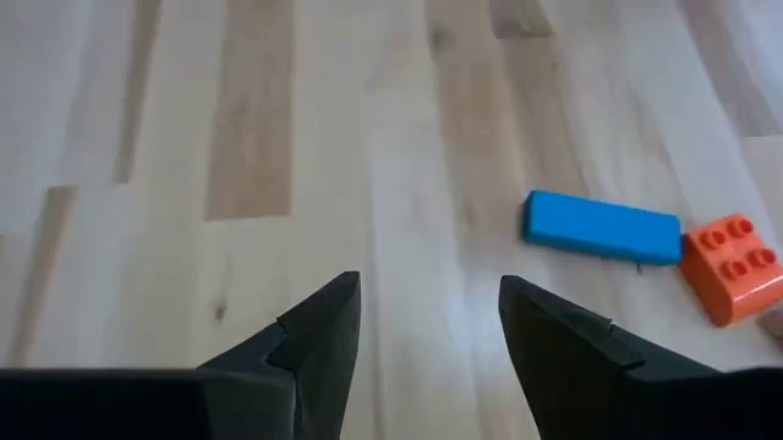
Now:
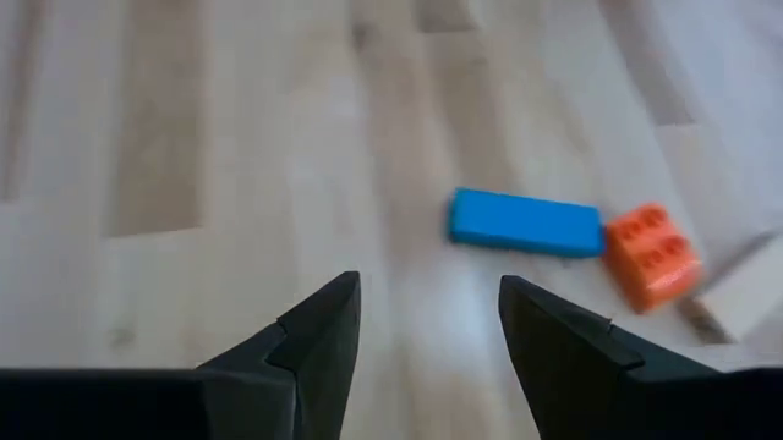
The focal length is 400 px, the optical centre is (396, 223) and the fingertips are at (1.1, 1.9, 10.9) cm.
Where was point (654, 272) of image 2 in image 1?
[737, 284]
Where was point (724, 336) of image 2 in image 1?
out of view
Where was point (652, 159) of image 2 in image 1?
[737, 170]
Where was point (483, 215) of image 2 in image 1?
[557, 217]
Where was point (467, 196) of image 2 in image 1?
[540, 197]
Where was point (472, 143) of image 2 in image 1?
[548, 147]
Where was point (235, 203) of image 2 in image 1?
[318, 195]
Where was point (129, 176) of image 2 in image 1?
[225, 166]
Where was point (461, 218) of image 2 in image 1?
[535, 219]
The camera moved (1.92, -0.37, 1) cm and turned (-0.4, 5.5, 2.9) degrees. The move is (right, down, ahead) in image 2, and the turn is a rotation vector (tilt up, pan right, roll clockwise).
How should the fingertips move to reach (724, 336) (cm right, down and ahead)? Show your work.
Same point in image 1: out of view, so can't triangulate
Estimated depth ~ 19.1 cm
Right of the camera ~ 15.9 cm
Down from the camera ~ 5.5 cm
Offset = (right, down, depth) - fingertips = (15.9, 5.5, 19.1) - (1.1, 1.9, 10.9) = (14.8, 3.6, 8.2) cm
Between the fingers? no
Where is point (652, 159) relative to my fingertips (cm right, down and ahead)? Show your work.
Same point in image 1: (737, 170)
Lens distortion: small
Without the rotation = (737, 170) rotated by (0.4, -5.5, -2.9) degrees = (673, 156)
Shift in x = 673 - 652 = 21 px
Pixels from centre = 673 - 396 = 277 px
Depth = (focal length * move right - pixels from centre * move ahead) / shift = (400 * 1.92 - 277 * 1) / 21 = (768 - 277) / 21 = 491 / 21 = 23.4 cm
Right of the camera ~ 15.2 cm
Down from the camera ~ -3.8 cm
Offset = (right, down, depth) - fingertips = (15.2, -3.8, 23.4) - (1.1, 1.9, 10.9) = (14.1, -5.7, 12.5) cm
Between the fingers? no
